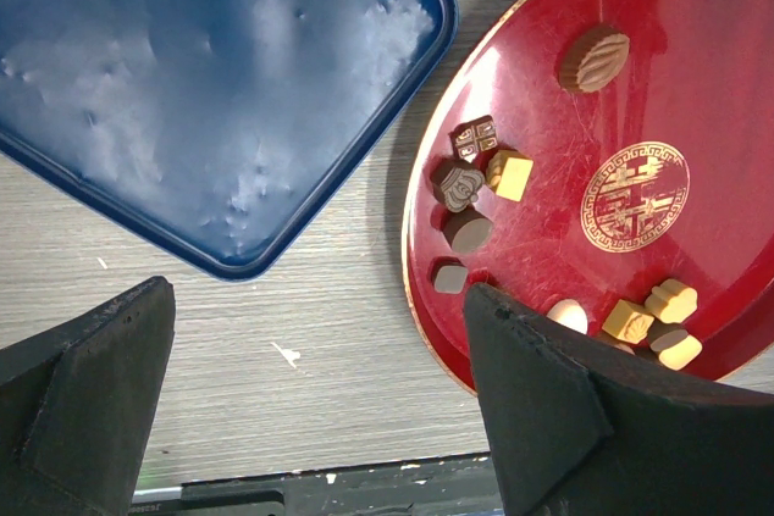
Which side of the image has the illegible gold emblem near (636, 193) in it, right or left?
Right
If a loop walks image rows from top to bottom, which of the illegible gold emblem near (636, 193) or the blue lid near (187, 67) does it hit first?
The blue lid
Of the blue lid near (187, 67) or the illegible gold emblem near (636, 193), which one would someone be wrong to call the one on the right in this photo?
The blue lid
Plotting raw top-origin pixel (x, y) centers on a standard y-up chart, which point sits nearer the chart's bottom, the blue lid near (187, 67) or the illegible gold emblem near (636, 193)?
The blue lid
